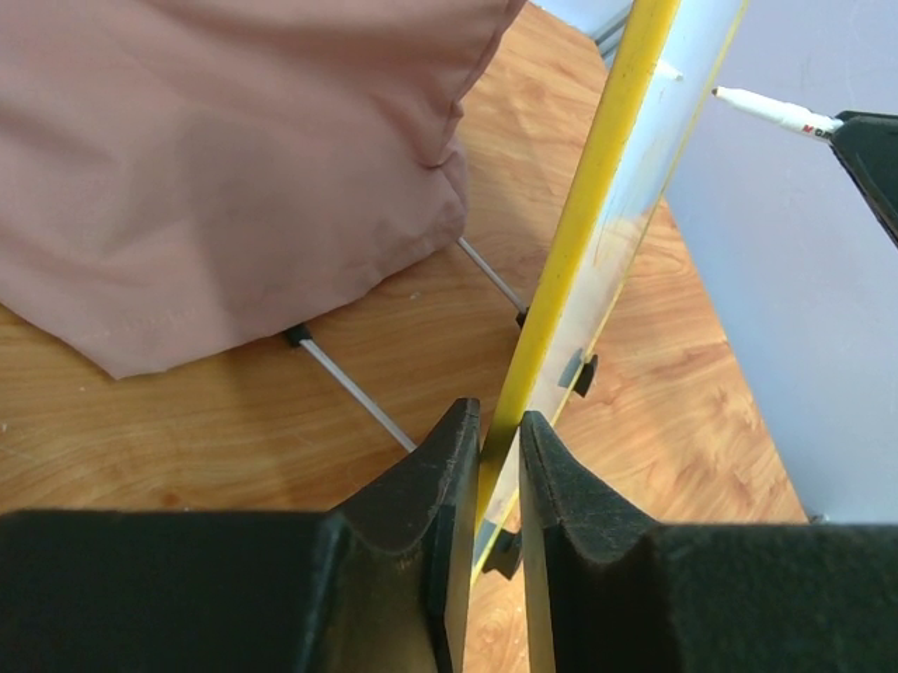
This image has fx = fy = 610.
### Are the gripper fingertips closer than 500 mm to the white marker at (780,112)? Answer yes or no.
yes

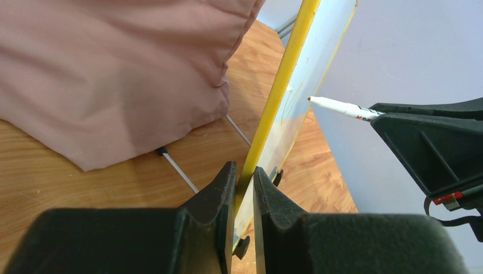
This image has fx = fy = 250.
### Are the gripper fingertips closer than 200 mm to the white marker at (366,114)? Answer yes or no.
yes

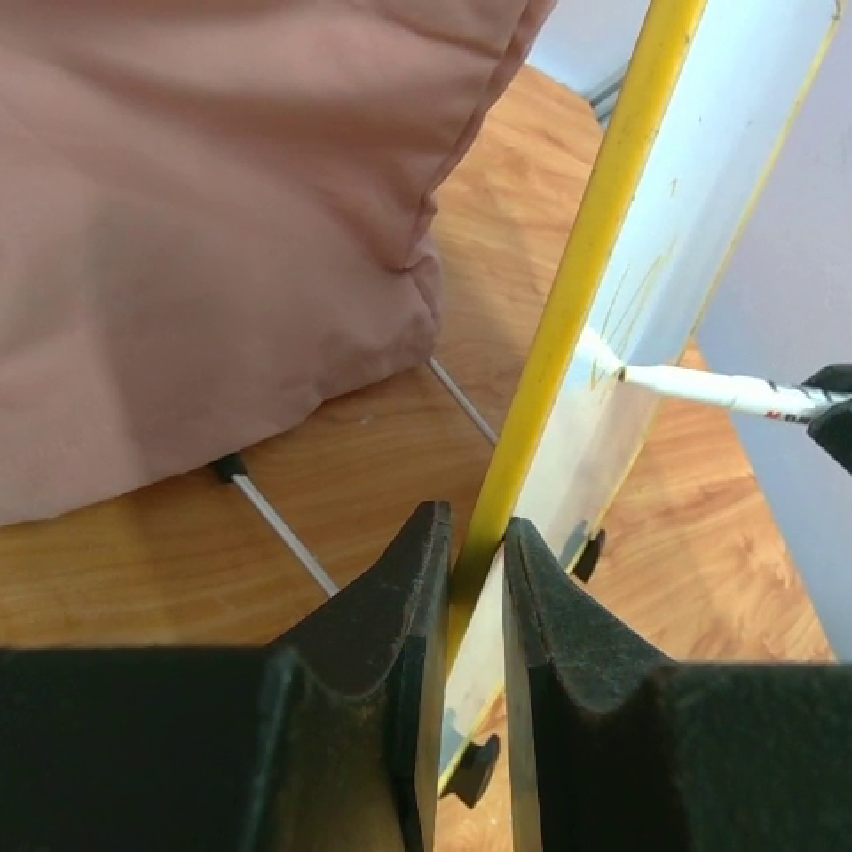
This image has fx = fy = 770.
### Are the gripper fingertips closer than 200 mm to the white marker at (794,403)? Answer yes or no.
yes

